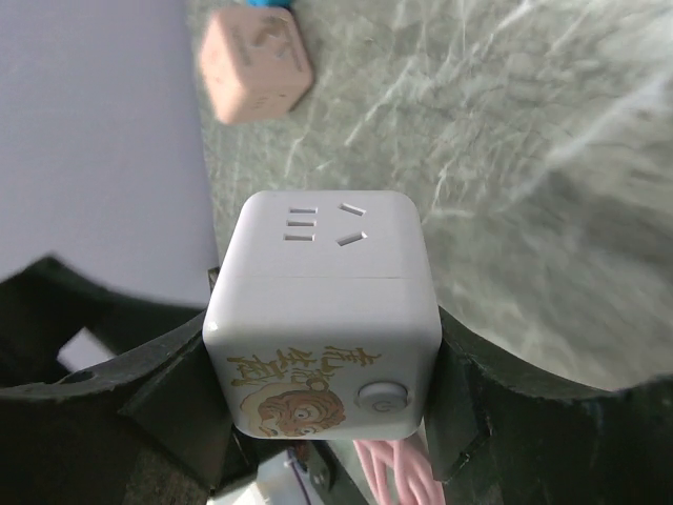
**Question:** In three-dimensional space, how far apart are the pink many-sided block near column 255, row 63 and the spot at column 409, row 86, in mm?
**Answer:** 105

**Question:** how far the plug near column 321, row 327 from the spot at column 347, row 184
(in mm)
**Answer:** 206

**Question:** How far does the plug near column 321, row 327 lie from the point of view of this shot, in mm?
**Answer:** 94

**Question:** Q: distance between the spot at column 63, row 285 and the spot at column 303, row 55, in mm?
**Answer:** 209

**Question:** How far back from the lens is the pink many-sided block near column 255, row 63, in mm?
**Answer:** 258

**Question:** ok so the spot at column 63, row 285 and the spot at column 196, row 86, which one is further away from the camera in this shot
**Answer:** spot at column 196, row 86

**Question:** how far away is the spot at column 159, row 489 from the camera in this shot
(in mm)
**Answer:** 80

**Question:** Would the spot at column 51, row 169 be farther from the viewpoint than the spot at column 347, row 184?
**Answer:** yes

